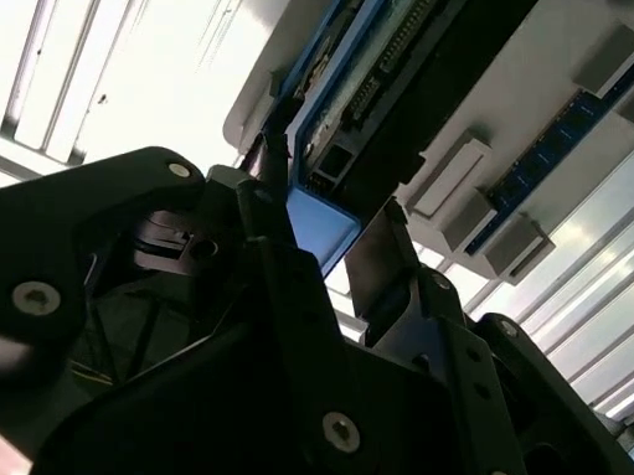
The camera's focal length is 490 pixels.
The distance from the camera to the surface at 174,88 comes out to 26.3 centimetres.
The distance from the camera to the surface at 297,411 comes out to 6.4 centimetres.
The distance from the camera to the surface at 307,432 comes out to 6.2 centimetres.
The distance from the camera to the surface at 474,243 comes out to 29.2 centimetres.
The distance from the camera to the surface at 483,200 comes out to 28.9 centimetres.
The distance from the camera to the surface at 472,293 comes out to 35.2 centimetres.
Looking through the camera, the surface at 396,376 is about 8.7 centimetres away.
The actual distance between the surface at 472,293 and the surface at 174,88 is close to 23.9 centimetres.
